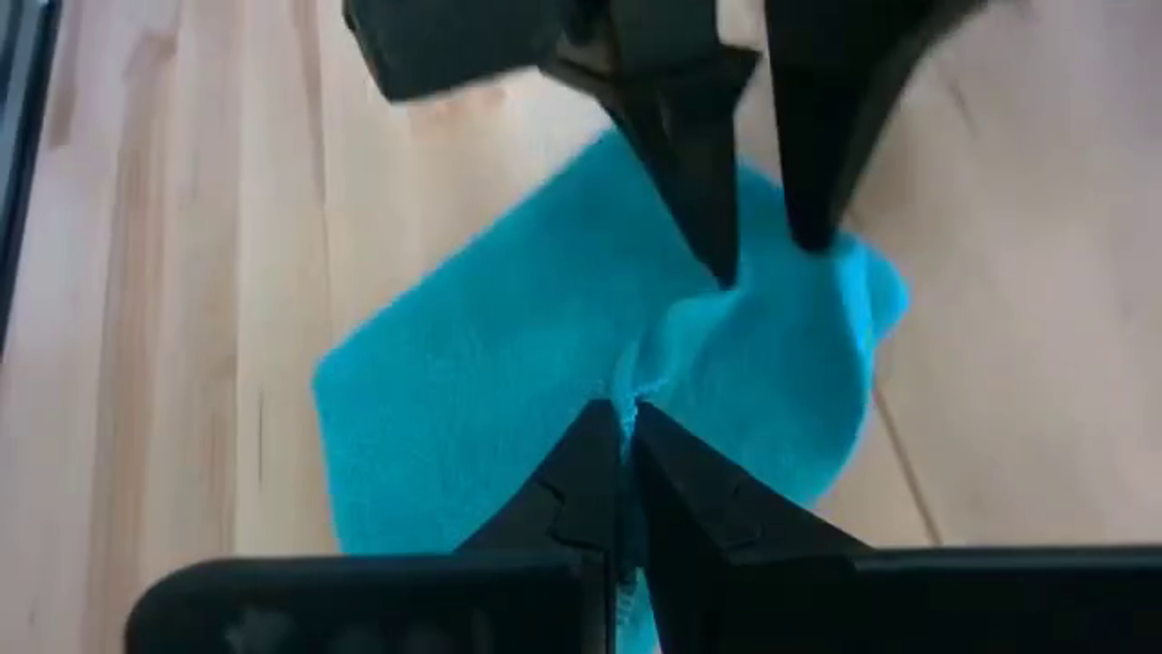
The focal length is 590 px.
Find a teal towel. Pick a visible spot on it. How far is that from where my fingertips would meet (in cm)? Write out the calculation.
Where the fingertips would meet: pixel (635, 427), depth ≈ 10.9 cm
Teal towel: pixel (574, 311), depth ≈ 19.7 cm
Forward = object depth - fingertip depth = 19.7 - 10.9 = 8.8 cm
Right of the fingertips ≈ -1.2 cm
Down from the fingertips ≈ -2.4 cm
Total distance = sqrt(forward^2 + right^2 + down^2) = sqrt(8.8^2 + (-1.2)^2 + (-2.4)^2) = 9.2 cm
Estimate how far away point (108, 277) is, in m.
0.283
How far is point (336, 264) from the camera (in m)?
0.241
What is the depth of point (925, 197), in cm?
18.0
